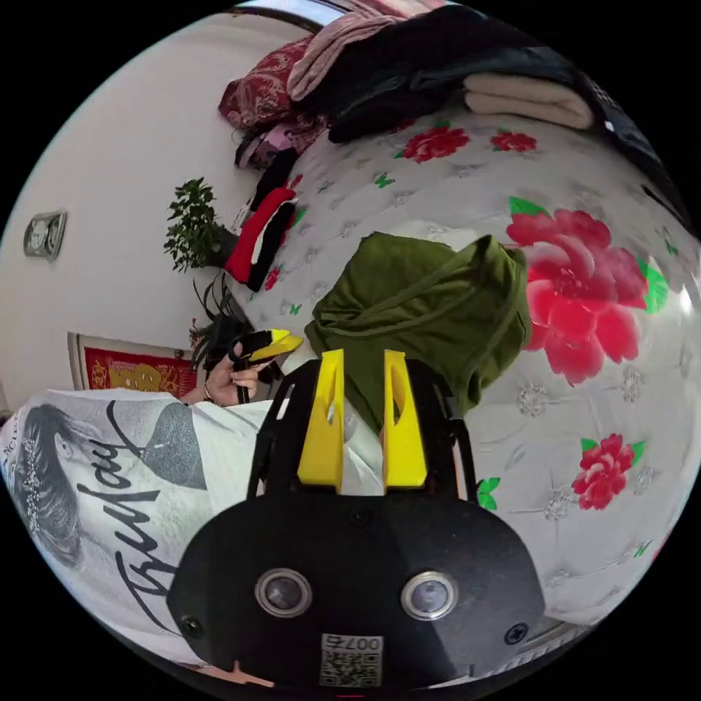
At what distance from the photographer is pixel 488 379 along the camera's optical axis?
0.153m

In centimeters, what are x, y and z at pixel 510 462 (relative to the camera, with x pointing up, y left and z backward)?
(-8.6, -13.5, -13.2)

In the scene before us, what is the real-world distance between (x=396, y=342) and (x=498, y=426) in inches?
5.18

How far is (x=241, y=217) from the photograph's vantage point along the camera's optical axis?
0.816 m

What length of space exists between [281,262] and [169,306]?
867 mm

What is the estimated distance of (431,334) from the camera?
19.3 centimetres

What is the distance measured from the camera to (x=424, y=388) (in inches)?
3.48

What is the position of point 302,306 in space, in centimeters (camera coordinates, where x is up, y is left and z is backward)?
(9.9, 8.9, -36.2)

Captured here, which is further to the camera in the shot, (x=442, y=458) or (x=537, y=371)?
(x=537, y=371)

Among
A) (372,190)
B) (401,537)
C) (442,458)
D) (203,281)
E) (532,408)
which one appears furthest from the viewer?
(203,281)

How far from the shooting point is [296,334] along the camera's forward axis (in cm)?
35.9

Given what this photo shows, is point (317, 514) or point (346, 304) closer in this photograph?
point (317, 514)

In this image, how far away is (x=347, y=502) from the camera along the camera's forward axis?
4.8cm

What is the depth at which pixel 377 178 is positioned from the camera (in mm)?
280

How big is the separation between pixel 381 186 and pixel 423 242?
0.566 ft

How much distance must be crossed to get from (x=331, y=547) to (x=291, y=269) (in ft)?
1.534

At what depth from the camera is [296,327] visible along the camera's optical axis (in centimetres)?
36.4

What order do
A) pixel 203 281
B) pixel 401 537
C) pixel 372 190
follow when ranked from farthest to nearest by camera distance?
pixel 203 281 > pixel 372 190 > pixel 401 537

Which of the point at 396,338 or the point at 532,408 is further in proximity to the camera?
the point at 396,338

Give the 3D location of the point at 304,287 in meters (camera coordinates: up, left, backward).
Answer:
(0.138, 0.088, -0.368)

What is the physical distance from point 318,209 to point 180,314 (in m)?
0.989

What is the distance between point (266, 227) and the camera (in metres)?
0.435

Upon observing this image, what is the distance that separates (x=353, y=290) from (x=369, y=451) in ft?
0.659
